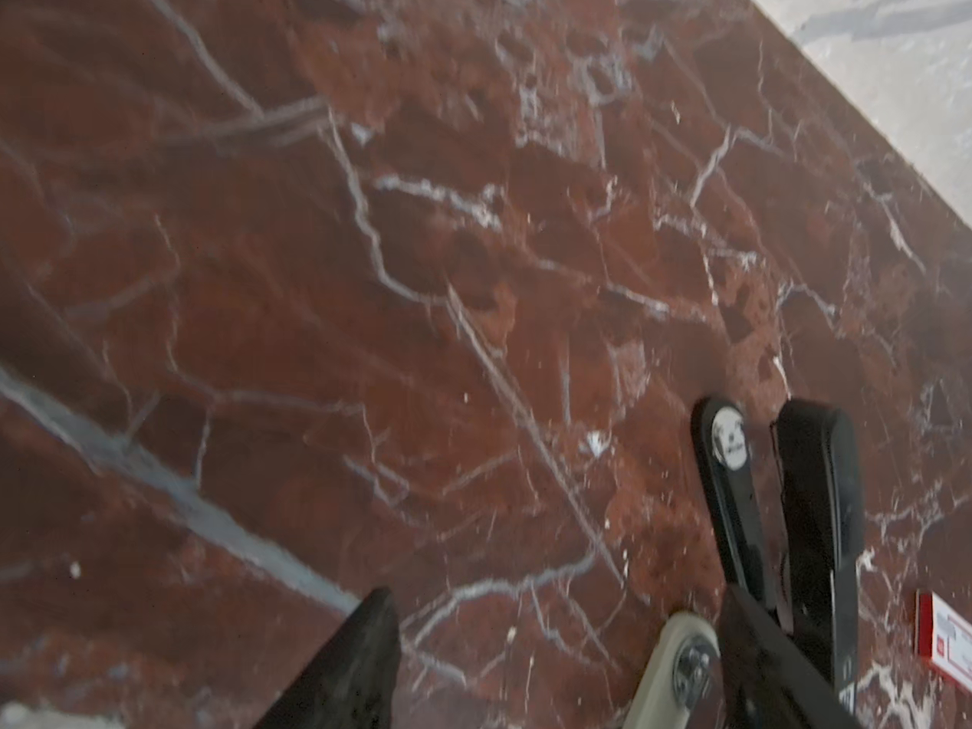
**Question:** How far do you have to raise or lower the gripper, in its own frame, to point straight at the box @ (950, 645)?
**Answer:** Down: 24.8 centimetres.

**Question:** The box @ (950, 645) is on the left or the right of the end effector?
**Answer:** right

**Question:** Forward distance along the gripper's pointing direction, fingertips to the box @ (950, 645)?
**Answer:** Roughly 15.4 centimetres.

